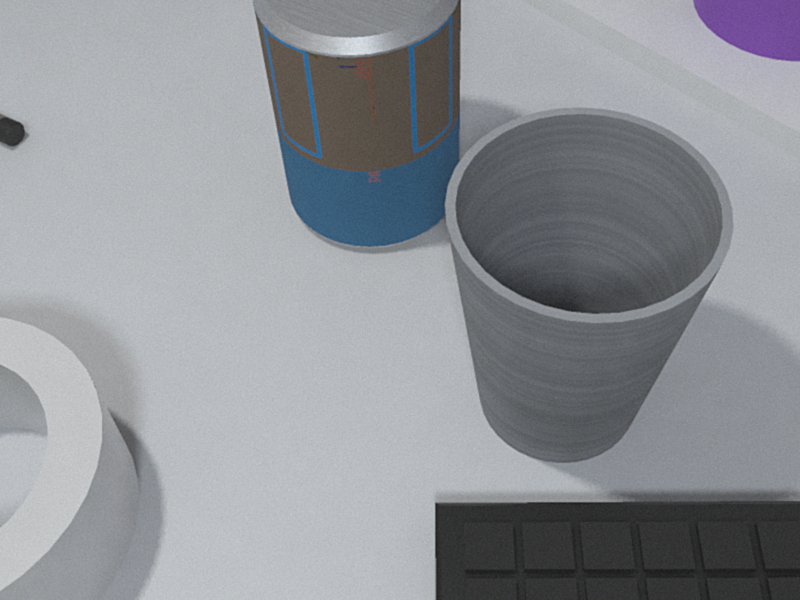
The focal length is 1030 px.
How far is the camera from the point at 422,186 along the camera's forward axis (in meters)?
0.406

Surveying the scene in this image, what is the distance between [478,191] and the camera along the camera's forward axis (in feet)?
1.070

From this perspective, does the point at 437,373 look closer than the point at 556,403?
No

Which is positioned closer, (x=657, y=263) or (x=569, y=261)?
(x=657, y=263)

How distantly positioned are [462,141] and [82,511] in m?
0.239

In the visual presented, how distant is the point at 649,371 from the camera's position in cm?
31.8

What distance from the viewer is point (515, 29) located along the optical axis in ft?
1.674

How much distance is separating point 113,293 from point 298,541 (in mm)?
137

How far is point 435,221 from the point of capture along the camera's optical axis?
16.90 inches

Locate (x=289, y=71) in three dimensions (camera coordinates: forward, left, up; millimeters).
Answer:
(361, 39, 80)

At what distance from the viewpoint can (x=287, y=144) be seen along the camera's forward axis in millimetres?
400

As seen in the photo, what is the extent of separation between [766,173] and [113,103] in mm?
301

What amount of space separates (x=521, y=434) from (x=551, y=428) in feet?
0.056

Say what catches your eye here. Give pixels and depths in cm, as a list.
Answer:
- cup (580,250): 36.6 cm

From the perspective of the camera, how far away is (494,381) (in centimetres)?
33.7

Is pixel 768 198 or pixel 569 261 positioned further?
pixel 768 198

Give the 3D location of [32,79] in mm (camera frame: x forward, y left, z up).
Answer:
(502, 179, 108)

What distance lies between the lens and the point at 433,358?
397 mm
